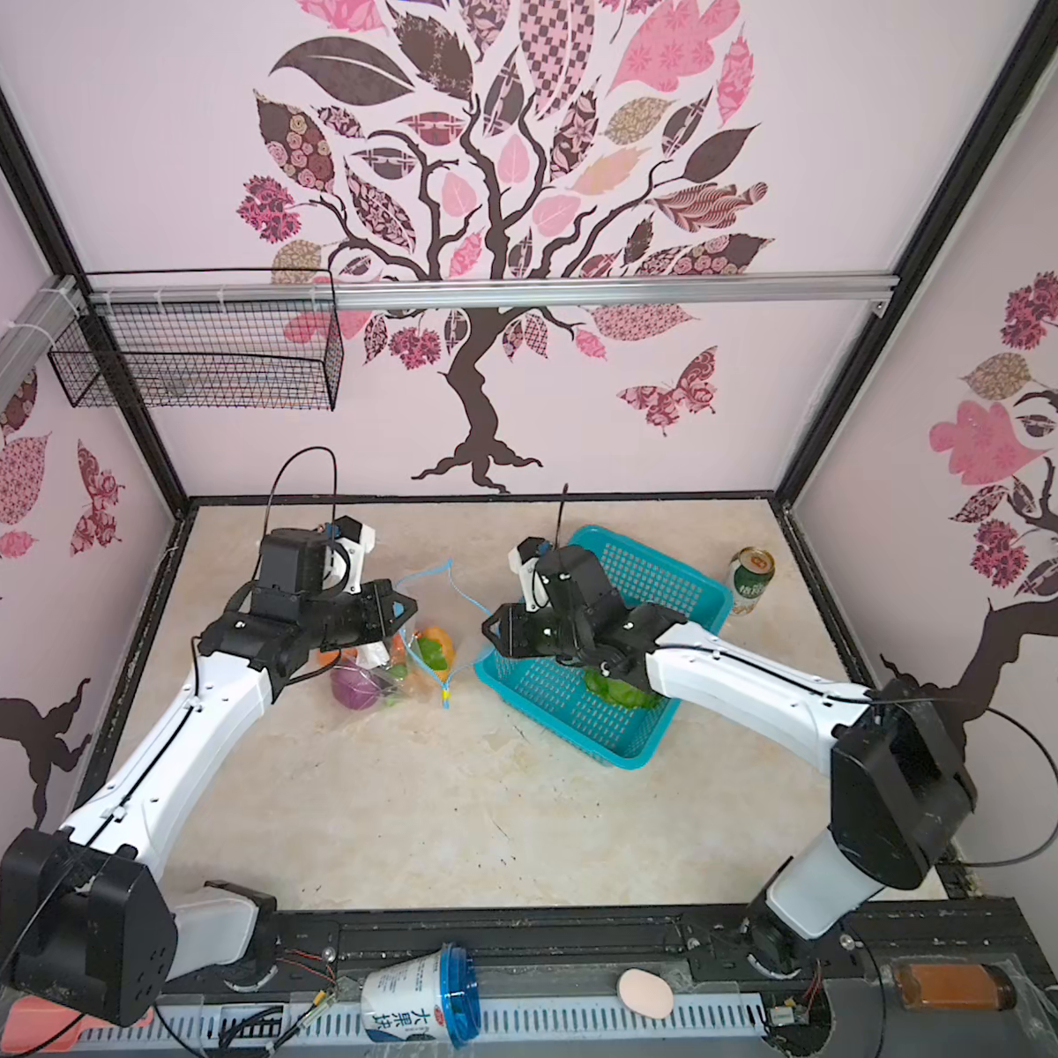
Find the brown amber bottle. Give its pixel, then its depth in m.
(987, 986), 0.699 m
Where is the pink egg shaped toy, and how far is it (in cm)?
(645, 993), 72.1 cm
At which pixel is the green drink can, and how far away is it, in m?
(750, 570), 0.985 m
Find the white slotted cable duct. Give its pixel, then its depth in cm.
(197, 1024), 72.0 cm
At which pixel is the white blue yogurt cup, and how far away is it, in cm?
(435, 998), 65.6 cm
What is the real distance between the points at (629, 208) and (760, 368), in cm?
38.3
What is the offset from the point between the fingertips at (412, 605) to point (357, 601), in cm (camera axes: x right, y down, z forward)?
-5.4, -1.1, -9.7
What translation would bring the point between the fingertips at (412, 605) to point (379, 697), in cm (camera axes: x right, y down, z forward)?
-5.8, 14.7, 14.0
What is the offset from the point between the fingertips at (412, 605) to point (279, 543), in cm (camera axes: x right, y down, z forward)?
-11.3, -7.3, -19.4
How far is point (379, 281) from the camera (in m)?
0.95
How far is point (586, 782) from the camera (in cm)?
89.4
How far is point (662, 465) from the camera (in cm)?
122.1
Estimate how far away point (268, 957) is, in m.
0.69
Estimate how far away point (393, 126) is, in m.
0.79
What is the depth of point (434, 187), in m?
0.84
